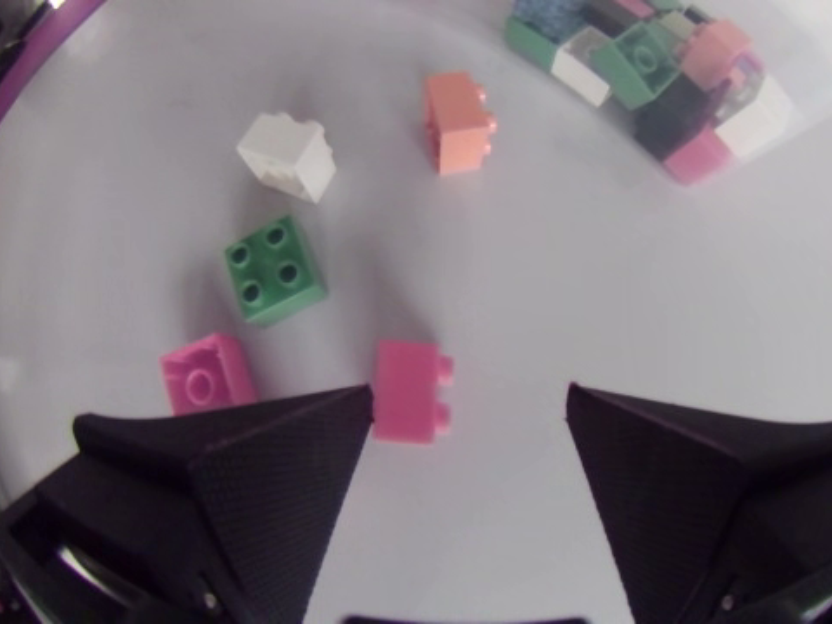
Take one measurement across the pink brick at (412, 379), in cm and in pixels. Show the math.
Physical size ≈ 3.1 cm
Edges: (408, 443), (415, 341)
Size in pixels = √((415 − 408)² + (443 − 341)²) = 102 px
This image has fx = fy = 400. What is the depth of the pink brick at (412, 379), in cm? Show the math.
Depth = focal length × physical size ÷ size in pixels = 400 × 3.1 ÷ 102 = 12.2 cm
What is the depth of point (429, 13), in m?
0.191
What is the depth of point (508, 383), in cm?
14.9
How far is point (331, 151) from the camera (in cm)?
15.1
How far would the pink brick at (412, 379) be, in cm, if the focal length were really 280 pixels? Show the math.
Depth = focal length × physical size ÷ size in pixels = 280 × 3.1 ÷ 102 = 8.5 cm
